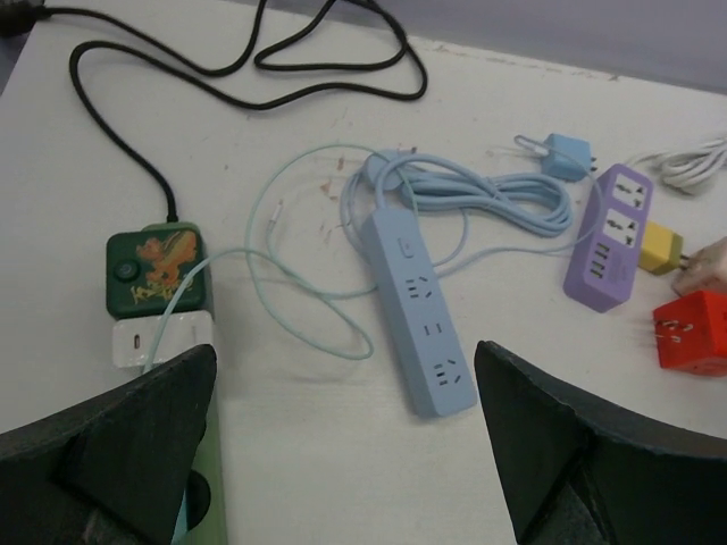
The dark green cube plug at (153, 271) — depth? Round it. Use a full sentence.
From the lens, the dark green cube plug at (153, 271) is about 27 cm away.
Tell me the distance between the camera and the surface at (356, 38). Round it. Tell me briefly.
The scene depth at the surface at (356, 38) is 50 cm.
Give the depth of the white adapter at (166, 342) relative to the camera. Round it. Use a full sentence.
The camera sees the white adapter at (166, 342) at a depth of 25 cm.
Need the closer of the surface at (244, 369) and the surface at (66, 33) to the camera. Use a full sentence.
Out of the surface at (244, 369) and the surface at (66, 33), closest to the camera is the surface at (244, 369).
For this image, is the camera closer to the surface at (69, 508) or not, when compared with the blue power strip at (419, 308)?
Yes
